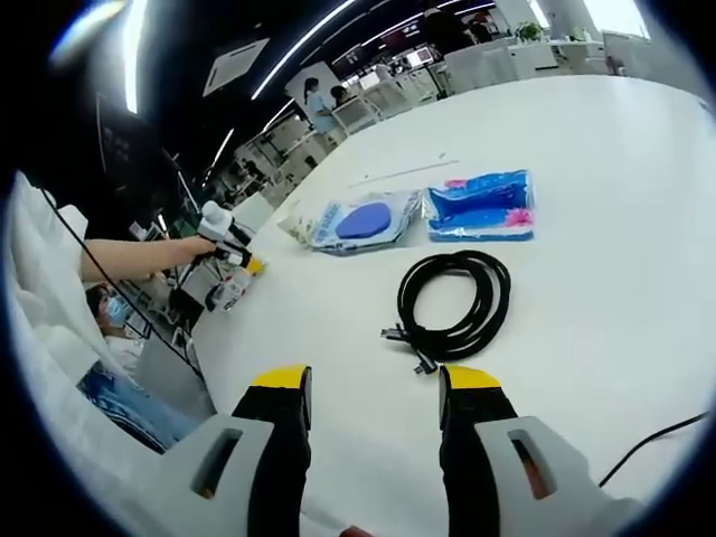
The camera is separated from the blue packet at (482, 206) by 25 cm.
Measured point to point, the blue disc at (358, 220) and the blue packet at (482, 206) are 21 cm apart.
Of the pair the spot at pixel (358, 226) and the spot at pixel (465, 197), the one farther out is the spot at pixel (358, 226).
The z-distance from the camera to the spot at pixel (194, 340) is 56 cm.
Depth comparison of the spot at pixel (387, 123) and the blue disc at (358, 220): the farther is the spot at pixel (387, 123).
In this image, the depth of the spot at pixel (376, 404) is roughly 18 cm.
